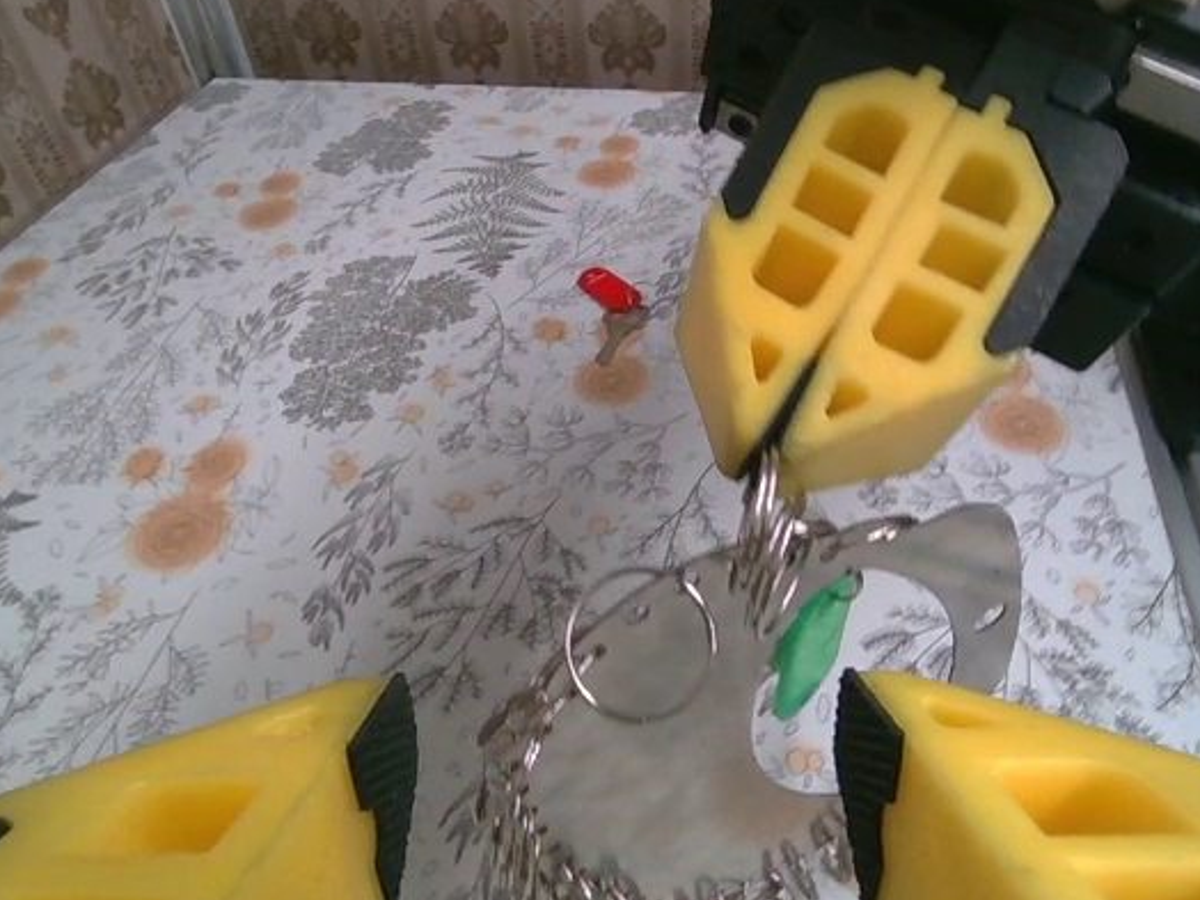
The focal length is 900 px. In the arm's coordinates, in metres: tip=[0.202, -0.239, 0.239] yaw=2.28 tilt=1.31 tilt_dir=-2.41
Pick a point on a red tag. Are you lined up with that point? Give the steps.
Red tag: pixel (603, 285)
Spot straight below the gripper: below the image
Offset right in the image ≈ -0.025 m
Offset up in the image ≈ 0.387 m
Image right, in the arm's axes = (cos(yaw), sin(yaw)) = (cos(2.28), sin(2.28)) = (-0.651, 0.759)
Image up, in the arm's axes = (-sin(yaw), cos(yaw)) = (-0.759, -0.651)
Move = offset right · image right + offset up · image up = -0.025 · (-0.651, 0.759) + 0.387 · (-0.759, -0.651) = (-0.277, -0.271) m
Target = tip + move = (0.202, -0.239) + (-0.277, -0.271) = (-0.075, -0.510) m
Distance to move = √((-0.277)² + (-0.271)²) = 0.388 m
Lined up (within 0.02 m)? 0.388 ≥ 0.02, so no
